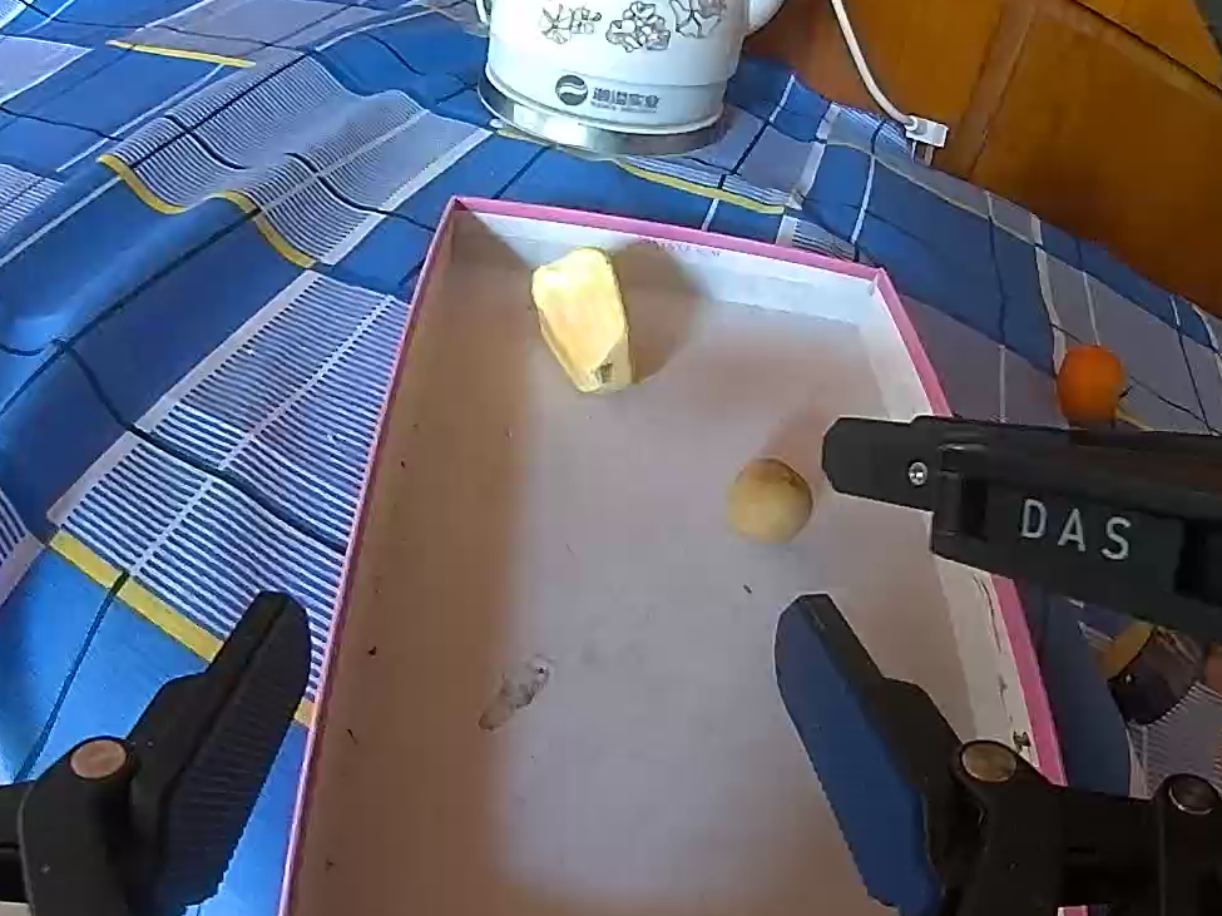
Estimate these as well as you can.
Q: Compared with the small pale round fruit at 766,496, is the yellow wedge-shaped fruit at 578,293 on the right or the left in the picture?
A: left
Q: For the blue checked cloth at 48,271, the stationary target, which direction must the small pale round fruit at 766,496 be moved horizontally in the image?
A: left
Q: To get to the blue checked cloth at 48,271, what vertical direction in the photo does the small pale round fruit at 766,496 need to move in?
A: up
